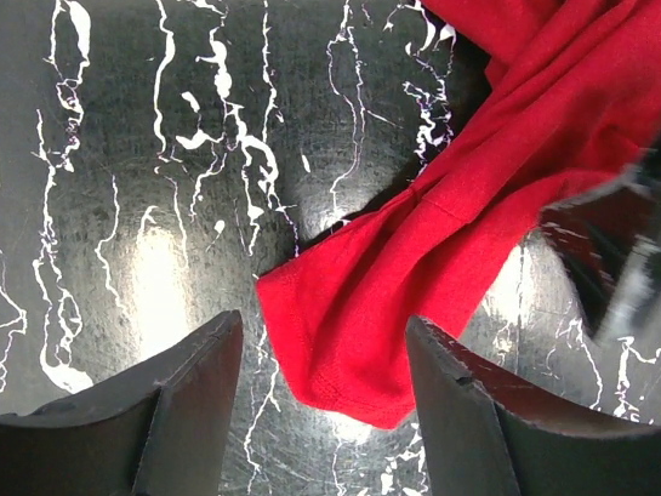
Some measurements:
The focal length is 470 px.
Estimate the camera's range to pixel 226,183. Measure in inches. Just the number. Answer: 10.3
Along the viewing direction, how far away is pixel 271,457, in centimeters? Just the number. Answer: 28.4
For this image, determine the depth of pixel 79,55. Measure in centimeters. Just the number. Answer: 24.6
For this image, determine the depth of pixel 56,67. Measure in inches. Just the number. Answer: 9.6
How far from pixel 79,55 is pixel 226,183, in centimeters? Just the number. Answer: 9.8
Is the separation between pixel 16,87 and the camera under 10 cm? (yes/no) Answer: no
